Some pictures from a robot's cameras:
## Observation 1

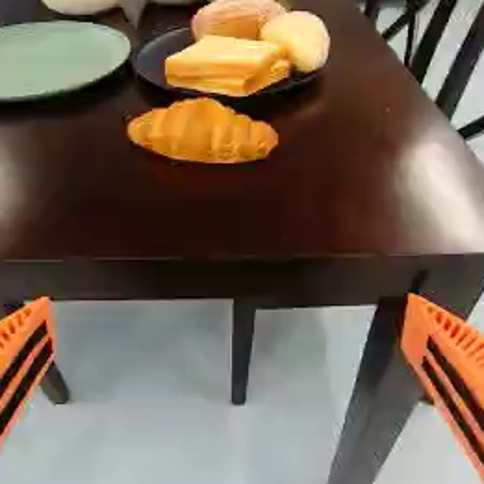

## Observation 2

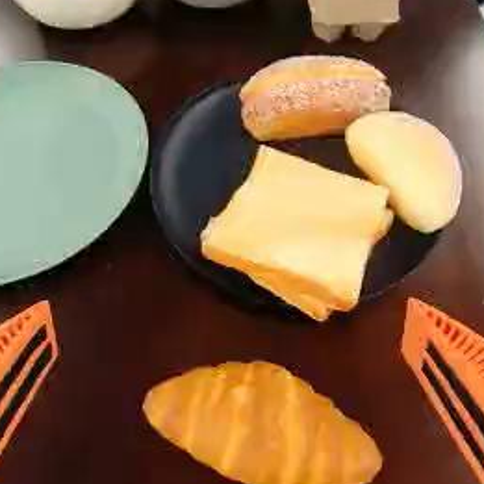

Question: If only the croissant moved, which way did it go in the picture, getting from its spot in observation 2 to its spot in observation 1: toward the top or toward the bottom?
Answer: Toward the top

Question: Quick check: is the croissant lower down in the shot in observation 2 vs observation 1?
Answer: Yes

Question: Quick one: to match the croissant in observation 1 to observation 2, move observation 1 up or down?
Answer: Down

